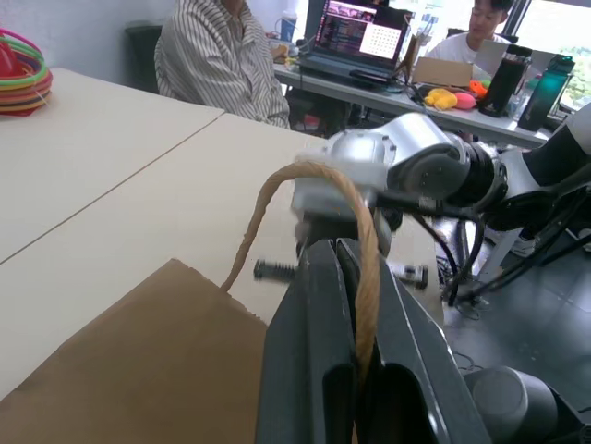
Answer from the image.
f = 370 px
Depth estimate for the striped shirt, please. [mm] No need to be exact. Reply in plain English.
About 1033 mm.

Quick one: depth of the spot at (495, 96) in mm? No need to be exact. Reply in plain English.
Roughly 1095 mm from the viewpoint.

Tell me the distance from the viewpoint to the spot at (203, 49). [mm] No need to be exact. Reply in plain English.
Looks like 1022 mm.

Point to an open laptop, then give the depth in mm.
(355, 32), 1317 mm

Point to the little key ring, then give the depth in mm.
I'd need a view that shows the little key ring, and this one doesn't.

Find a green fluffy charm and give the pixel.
This photo doesn't show any green fluffy charm.

